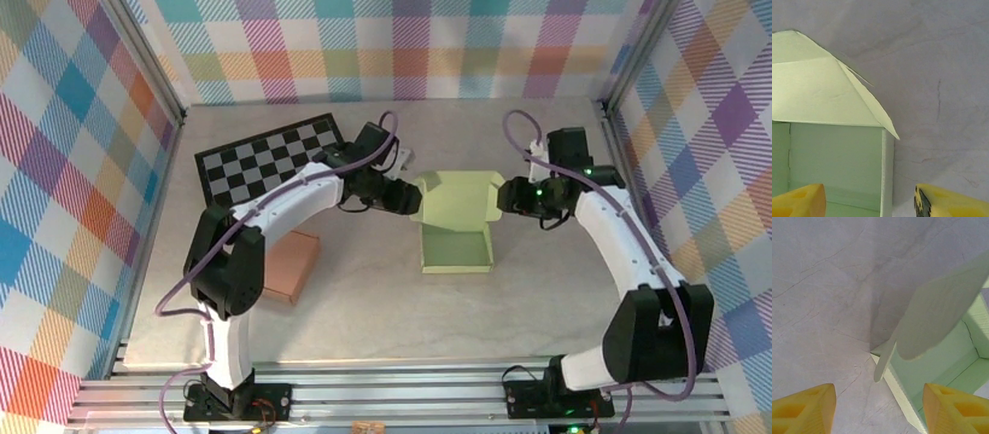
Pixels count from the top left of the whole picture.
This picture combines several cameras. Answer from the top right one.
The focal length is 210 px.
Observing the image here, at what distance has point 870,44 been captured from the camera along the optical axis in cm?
25.2

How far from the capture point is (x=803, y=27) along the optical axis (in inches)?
11.02

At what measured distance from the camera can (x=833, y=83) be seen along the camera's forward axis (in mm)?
151

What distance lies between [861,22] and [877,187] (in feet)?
0.648

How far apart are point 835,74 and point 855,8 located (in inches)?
6.07

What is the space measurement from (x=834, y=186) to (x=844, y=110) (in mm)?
124

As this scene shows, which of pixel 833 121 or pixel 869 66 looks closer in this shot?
pixel 833 121

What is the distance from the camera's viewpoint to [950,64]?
0.226m

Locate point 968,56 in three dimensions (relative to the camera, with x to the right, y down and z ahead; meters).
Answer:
(0.089, -0.052, 0.221)

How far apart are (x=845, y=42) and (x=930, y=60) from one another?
0.346 feet

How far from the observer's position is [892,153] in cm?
23.3

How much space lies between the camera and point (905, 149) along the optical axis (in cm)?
23.8

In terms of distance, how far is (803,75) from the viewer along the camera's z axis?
0.477ft

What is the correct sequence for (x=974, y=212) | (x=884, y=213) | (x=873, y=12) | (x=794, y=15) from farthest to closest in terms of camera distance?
(x=794, y=15) → (x=873, y=12) → (x=884, y=213) → (x=974, y=212)

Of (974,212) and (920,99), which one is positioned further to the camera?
(920,99)

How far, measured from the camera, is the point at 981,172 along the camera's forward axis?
0.708ft

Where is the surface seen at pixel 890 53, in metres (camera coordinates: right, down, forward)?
(0.011, -0.062, 0.245)
